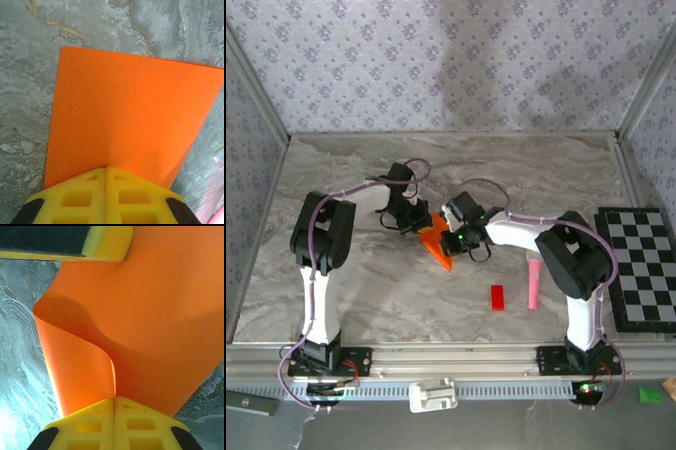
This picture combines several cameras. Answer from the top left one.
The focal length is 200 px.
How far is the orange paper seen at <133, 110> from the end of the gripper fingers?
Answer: 3.7cm
